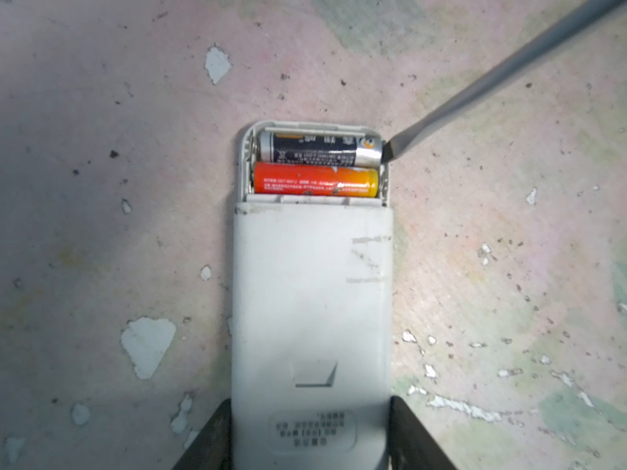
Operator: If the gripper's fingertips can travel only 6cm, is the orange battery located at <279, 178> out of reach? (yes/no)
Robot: yes
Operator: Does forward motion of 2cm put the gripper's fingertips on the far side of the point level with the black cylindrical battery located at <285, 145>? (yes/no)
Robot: no
